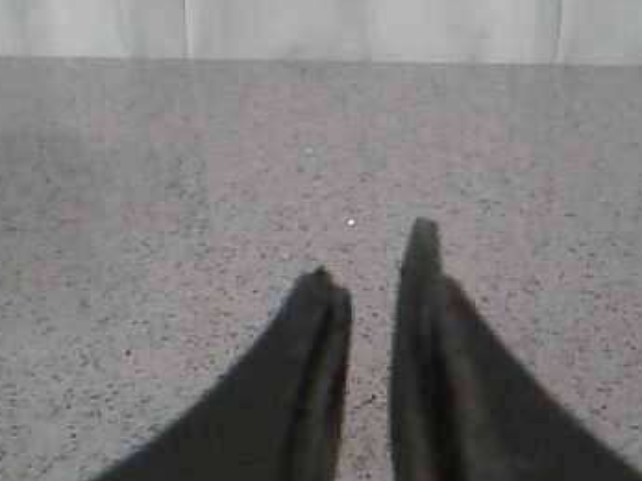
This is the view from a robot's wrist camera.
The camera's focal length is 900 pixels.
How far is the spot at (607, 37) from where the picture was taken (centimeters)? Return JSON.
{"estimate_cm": 73.1}
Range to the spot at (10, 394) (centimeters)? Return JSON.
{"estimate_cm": 41.6}
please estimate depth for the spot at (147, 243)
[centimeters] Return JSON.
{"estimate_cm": 52.3}
